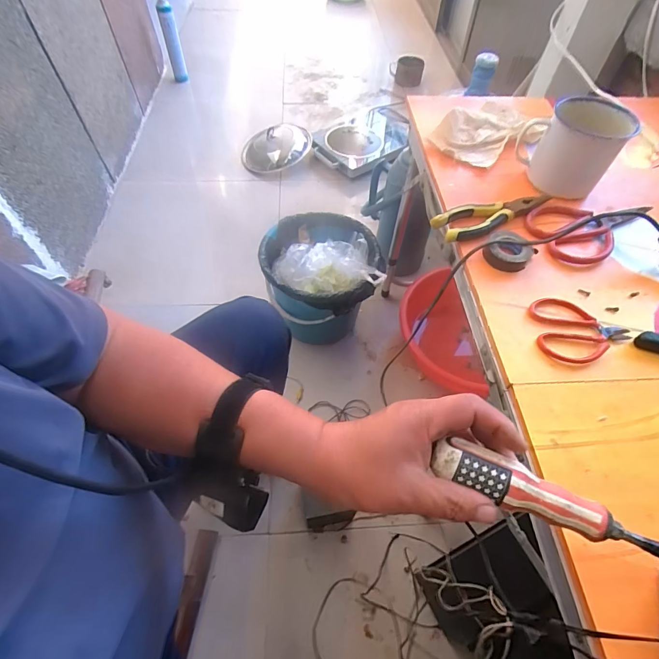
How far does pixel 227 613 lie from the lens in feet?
2.271

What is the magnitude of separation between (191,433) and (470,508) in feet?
0.678

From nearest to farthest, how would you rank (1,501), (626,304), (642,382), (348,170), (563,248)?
(1,501) < (642,382) < (626,304) < (563,248) < (348,170)

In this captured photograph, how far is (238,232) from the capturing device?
1484 mm

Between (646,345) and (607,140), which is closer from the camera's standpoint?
(646,345)

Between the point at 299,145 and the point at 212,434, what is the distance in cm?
145.6

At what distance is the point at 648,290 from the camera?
454 millimetres

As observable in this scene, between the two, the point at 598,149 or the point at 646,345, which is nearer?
the point at 646,345

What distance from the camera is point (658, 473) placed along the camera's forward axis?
33.7 cm

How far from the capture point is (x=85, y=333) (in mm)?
268

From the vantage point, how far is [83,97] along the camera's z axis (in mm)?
1195

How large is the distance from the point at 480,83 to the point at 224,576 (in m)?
1.298

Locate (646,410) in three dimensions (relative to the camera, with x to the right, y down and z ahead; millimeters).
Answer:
(309, 80, 367)

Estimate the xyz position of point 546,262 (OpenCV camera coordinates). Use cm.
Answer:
(27.4, -8.4, 47.4)

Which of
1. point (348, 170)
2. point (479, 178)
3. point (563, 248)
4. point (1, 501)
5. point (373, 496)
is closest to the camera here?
point (1, 501)

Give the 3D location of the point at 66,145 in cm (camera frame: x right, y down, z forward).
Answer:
(-77.5, -54.3, 111.0)

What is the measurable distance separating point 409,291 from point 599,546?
0.761 metres

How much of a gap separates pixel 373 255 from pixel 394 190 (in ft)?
0.682

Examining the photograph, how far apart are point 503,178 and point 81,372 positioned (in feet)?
1.964

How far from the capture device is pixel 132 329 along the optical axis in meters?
0.310

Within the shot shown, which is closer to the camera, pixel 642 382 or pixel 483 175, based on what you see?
pixel 642 382

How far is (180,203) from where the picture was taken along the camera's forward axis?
150.8 centimetres

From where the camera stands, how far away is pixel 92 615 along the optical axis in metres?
0.228
